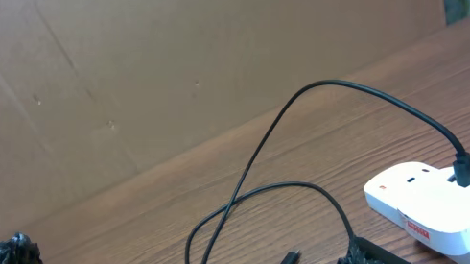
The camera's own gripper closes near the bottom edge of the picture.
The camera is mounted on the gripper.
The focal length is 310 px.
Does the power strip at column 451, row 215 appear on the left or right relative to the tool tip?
right
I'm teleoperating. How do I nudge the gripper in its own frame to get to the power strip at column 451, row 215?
Right 0.181 metres, then down 0.070 metres, then forward 0.106 metres
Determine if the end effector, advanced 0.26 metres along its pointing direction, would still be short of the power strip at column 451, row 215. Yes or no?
No
